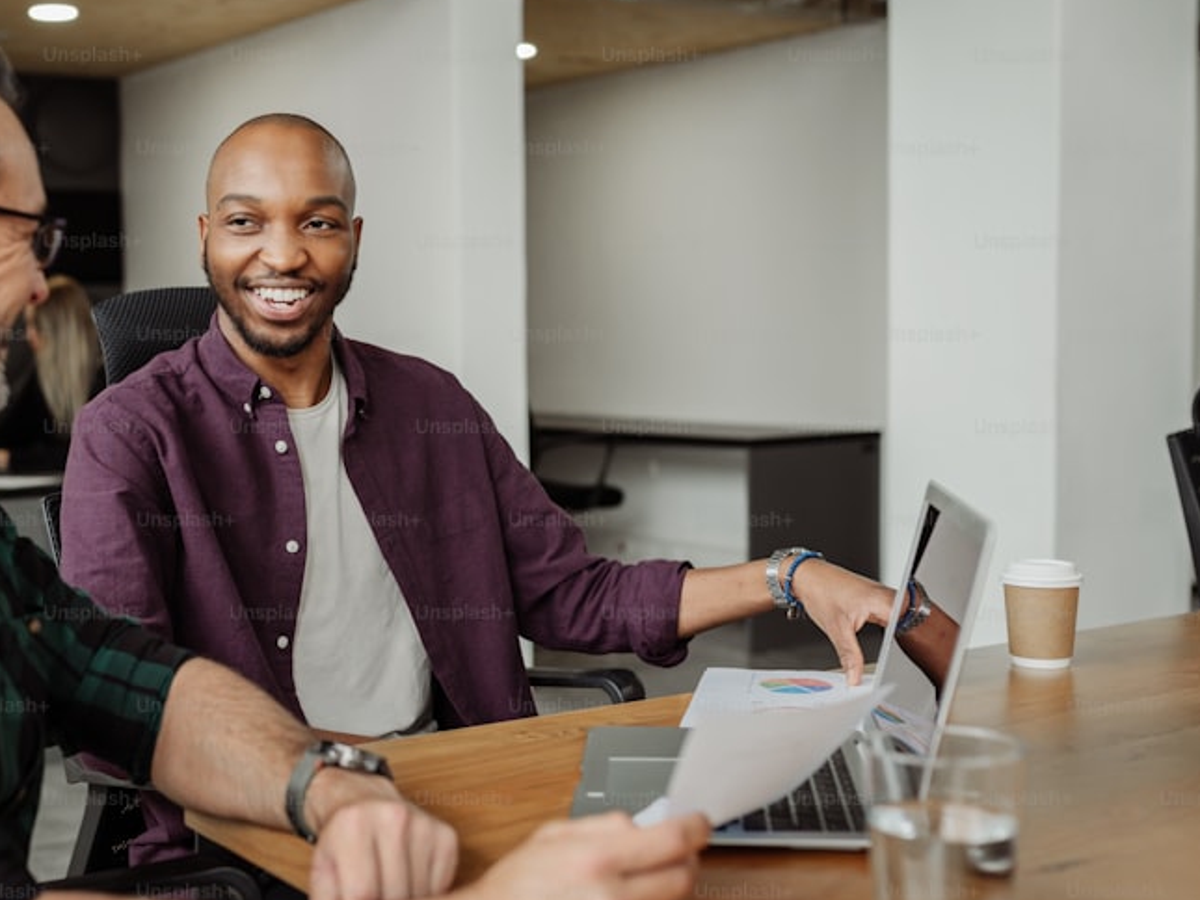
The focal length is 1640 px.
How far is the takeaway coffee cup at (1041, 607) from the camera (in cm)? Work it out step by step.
Edge pixels: (1041, 558), (1041, 670)
Real size ≈ 12.9 cm
Apparent size = 670 - 558 = 112 px
Distance from the camera = focal length × real size / apparent size = 1640 × 12.9 / 112 = 188.9 cm
